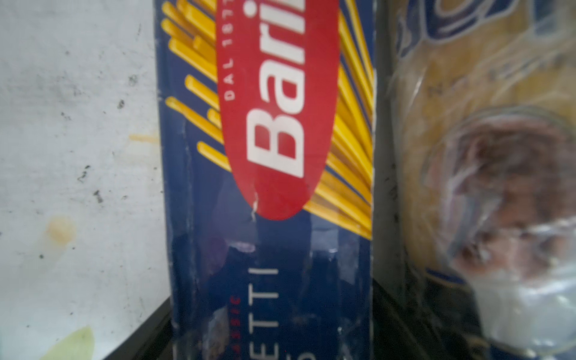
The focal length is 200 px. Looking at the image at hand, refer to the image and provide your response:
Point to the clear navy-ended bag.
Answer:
(486, 174)

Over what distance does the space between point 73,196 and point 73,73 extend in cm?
5.2

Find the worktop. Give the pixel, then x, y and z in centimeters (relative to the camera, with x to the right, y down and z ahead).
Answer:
[78,125], at (-9.2, -2.0, 9.2)

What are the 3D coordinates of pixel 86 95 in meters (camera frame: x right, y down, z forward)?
(-0.088, -0.033, 0.092)

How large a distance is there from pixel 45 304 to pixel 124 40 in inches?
4.82

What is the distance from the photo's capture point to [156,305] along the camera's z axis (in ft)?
0.322

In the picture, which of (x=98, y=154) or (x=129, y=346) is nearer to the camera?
(x=129, y=346)

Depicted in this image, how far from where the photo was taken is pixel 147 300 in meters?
0.098

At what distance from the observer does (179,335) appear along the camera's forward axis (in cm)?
6.0

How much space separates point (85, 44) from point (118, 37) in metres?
0.015

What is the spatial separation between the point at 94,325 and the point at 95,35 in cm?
12.7

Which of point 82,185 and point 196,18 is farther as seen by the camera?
point 82,185

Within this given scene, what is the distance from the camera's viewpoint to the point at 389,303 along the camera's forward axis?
7.8 cm

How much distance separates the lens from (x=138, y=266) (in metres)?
0.097

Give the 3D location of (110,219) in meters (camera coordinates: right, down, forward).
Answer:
(-0.080, 0.020, 0.095)

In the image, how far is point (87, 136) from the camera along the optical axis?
0.093m

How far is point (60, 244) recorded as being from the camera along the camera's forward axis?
95 mm

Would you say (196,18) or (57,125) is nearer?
(196,18)

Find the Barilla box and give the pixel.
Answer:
[270,255]

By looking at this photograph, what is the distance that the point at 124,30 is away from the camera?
9.1cm
